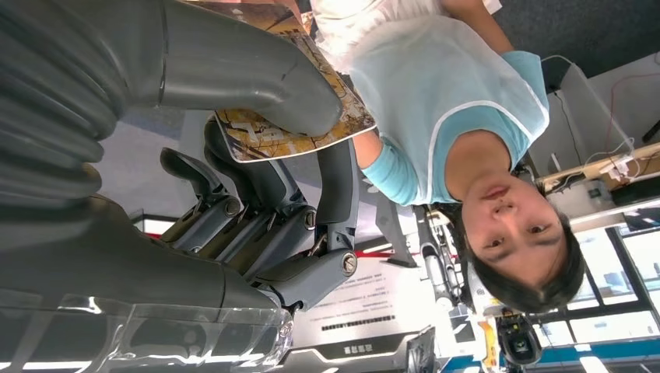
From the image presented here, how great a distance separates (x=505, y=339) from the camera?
67.52 inches

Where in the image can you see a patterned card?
(268, 143)

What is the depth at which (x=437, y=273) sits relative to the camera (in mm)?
1910

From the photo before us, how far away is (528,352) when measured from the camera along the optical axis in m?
1.683

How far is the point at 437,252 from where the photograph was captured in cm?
194.1

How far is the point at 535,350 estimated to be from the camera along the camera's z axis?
1677 mm

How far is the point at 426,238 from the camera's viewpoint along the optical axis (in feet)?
6.563
